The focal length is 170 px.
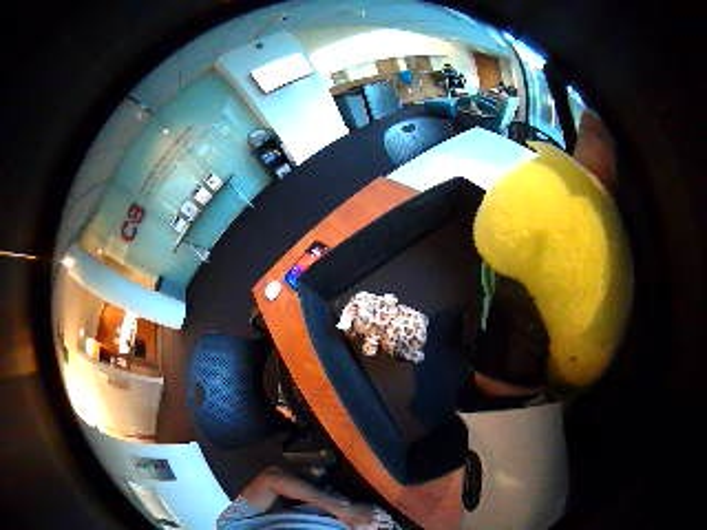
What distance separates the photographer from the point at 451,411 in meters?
0.23

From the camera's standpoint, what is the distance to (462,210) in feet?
1.08

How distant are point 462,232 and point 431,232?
7.7 cm

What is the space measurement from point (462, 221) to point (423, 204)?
0.13 m

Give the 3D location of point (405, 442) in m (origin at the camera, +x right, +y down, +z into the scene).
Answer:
(0.096, 0.257, 0.240)

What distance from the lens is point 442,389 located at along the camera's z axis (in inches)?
10.11

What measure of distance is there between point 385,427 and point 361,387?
0.08 m

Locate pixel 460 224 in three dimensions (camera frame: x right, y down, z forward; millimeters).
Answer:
(269, -194, 348)

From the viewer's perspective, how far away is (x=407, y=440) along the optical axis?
0.24m

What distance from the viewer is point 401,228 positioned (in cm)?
33.3

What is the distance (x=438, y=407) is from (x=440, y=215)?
41.0 cm

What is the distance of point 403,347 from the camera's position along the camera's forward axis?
25.4 cm

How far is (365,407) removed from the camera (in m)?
0.23

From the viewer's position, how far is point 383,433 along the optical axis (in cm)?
21.2

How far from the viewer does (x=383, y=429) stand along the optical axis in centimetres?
22.1

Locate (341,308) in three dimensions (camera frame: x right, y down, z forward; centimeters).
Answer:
(-2.7, 1.4, 38.8)

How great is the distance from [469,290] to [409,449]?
320mm
